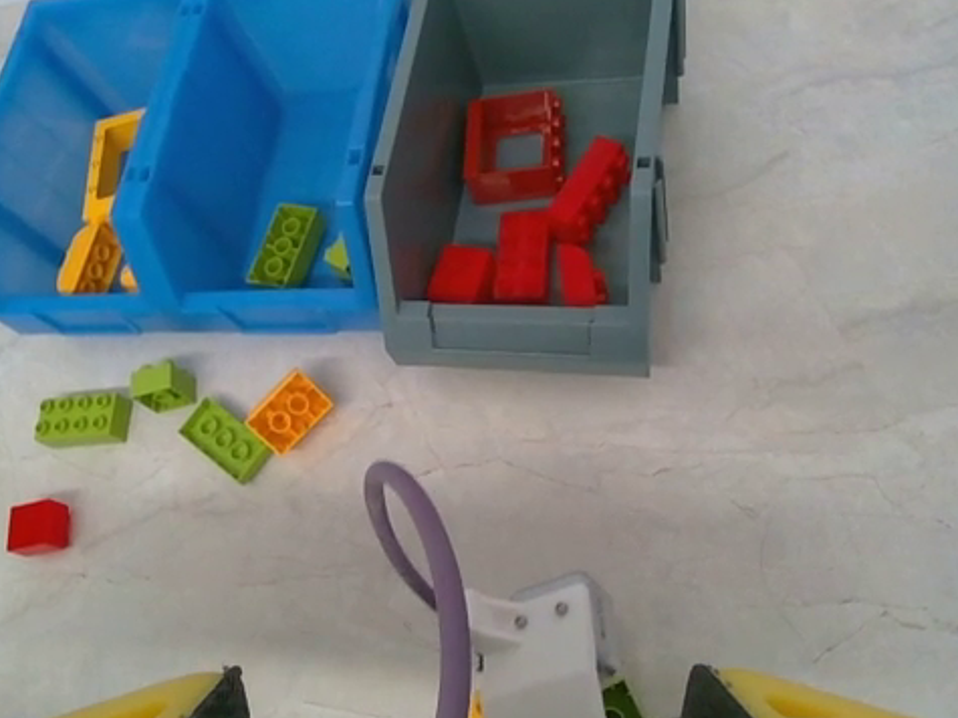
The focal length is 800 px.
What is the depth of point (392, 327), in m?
0.46
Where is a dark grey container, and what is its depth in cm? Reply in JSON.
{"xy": [573, 11], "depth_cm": 50.3}
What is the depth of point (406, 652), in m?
0.45
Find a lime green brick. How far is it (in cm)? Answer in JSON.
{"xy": [81, 418], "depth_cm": 54.9}
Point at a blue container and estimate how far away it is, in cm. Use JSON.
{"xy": [255, 65], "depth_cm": 59.1}
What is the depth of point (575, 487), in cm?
45.8
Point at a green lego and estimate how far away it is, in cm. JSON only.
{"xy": [210, 430], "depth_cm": 52.9}
